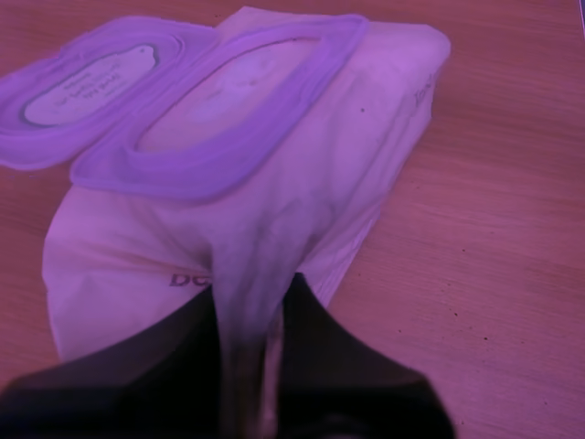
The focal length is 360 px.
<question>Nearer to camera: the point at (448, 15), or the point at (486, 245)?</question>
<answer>point at (486, 245)</answer>
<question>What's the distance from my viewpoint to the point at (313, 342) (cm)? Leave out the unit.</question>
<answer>7.4</answer>
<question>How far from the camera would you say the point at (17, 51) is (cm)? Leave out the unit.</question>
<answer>23.8</answer>
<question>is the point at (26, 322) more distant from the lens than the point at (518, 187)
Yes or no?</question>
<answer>no</answer>
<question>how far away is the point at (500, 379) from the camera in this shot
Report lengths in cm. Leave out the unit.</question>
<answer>16.2</answer>
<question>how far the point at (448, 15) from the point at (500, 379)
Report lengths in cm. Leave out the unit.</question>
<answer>25.8</answer>
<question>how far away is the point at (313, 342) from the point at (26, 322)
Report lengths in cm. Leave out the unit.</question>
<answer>15.8</answer>
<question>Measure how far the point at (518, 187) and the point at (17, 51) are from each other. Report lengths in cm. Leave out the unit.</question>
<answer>33.4</answer>
